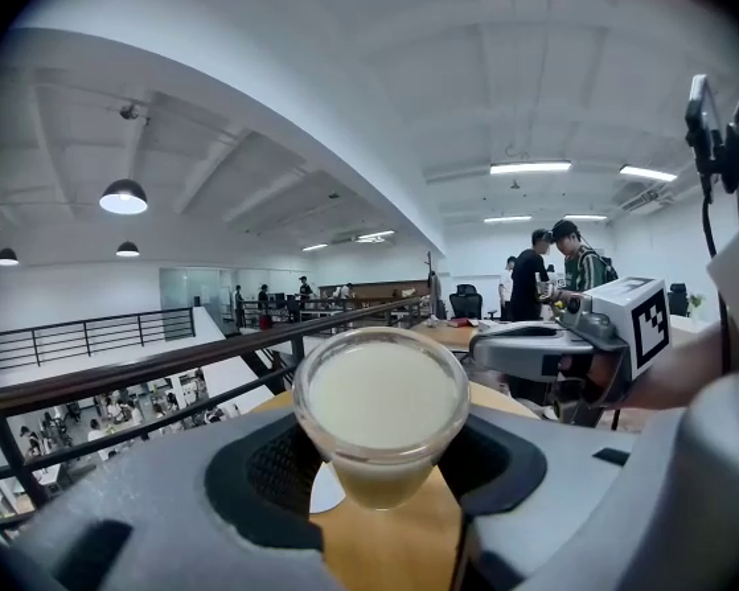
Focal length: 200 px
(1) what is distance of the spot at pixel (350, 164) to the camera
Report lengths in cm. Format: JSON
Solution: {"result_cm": 143.9}
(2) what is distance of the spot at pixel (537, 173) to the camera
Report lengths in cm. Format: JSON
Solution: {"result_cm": 315.9}
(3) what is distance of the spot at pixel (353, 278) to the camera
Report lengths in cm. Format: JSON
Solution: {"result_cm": 694.3}
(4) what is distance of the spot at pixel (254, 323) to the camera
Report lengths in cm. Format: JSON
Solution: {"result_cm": 626.9}
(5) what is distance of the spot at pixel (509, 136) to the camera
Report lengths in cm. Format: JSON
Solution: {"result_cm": 237.0}
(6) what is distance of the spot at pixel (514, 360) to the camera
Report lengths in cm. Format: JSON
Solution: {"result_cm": 13.9}
